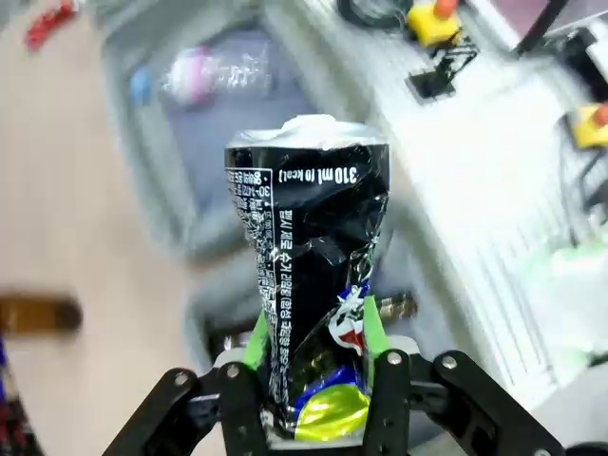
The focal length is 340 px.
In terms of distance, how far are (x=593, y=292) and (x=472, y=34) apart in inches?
21.28

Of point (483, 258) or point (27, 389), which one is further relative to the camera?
point (483, 258)

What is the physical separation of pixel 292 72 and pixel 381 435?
396 millimetres

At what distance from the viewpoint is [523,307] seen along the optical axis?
1.519ft

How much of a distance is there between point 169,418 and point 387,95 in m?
0.56

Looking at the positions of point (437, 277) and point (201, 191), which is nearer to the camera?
point (437, 277)

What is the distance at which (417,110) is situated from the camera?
0.53 metres

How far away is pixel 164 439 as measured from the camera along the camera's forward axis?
0.08 m

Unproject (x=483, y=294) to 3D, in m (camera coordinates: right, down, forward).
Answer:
(0.273, 0.094, 0.472)

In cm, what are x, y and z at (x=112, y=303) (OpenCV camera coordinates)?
(-22.1, 8.1, 35.0)

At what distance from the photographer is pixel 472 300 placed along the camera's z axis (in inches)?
18.58

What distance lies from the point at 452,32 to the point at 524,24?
0.18 m

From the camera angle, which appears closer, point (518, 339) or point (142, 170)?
point (142, 170)

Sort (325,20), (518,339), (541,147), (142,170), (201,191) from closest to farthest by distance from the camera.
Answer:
(142,170) → (201,191) → (518,339) → (541,147) → (325,20)

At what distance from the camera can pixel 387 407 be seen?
8.4 centimetres

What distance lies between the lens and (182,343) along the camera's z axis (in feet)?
1.12

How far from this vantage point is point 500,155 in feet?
1.67

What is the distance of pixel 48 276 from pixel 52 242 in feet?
0.15

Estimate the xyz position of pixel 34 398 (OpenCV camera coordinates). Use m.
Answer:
(-0.369, 0.227, 0.327)

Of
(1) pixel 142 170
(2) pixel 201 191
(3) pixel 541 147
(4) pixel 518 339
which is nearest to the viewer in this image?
(1) pixel 142 170

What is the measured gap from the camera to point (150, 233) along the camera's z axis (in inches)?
10.82

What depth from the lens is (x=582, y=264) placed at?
17.41 inches

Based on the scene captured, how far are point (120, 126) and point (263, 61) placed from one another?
19.5cm
